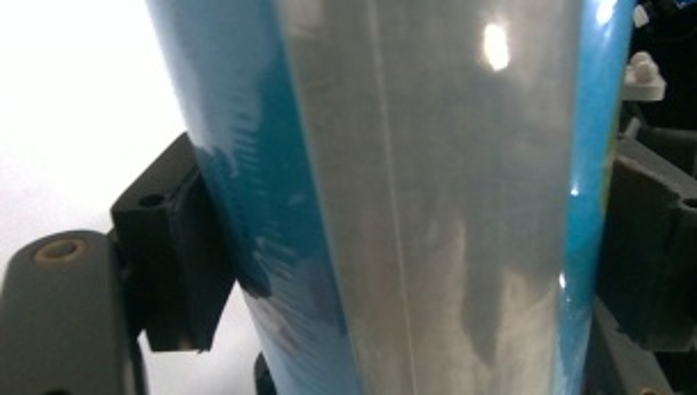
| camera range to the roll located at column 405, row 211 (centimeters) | 6.3 |
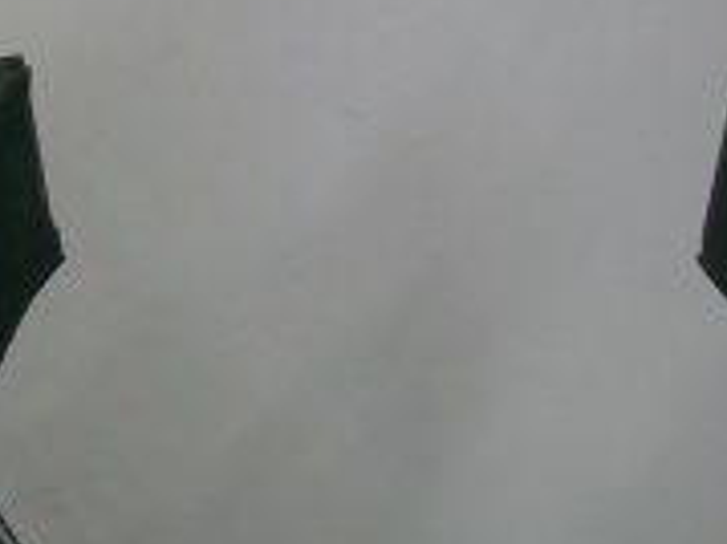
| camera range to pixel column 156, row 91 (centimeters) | 19.6 |
